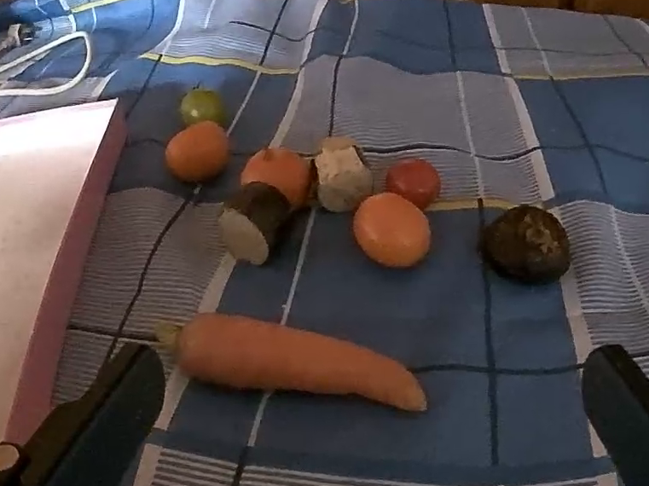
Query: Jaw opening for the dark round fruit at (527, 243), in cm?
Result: 4.3 cm
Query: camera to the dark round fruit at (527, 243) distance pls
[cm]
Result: 23.9 cm
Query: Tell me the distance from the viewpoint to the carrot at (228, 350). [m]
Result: 0.193 m
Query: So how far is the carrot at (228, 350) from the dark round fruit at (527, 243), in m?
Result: 0.142 m
